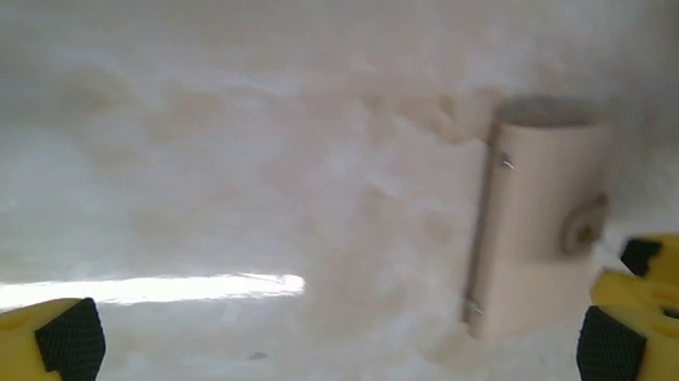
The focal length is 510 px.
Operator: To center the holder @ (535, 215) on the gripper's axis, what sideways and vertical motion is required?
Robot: Right: 9.0 cm and down: 6.2 cm.
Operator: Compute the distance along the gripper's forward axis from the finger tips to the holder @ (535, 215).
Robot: 12.7 cm.
